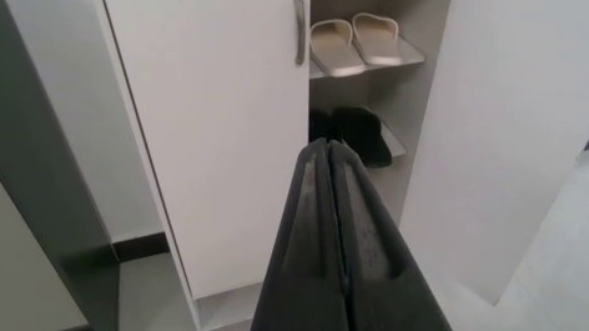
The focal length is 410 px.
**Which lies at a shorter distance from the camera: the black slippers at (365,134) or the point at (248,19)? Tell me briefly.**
the point at (248,19)

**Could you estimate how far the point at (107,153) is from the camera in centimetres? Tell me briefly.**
Roughly 85.6 cm from the viewpoint.

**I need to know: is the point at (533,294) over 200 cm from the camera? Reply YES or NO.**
NO

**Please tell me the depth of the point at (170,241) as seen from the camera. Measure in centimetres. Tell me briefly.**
Approximately 67.5 cm.

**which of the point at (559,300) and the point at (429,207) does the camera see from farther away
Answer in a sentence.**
The point at (559,300) is the farther one.

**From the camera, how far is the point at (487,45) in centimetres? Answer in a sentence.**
That's 57.8 cm.

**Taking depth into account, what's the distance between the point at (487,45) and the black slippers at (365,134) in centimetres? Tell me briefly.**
Somewhere around 30.9 cm.

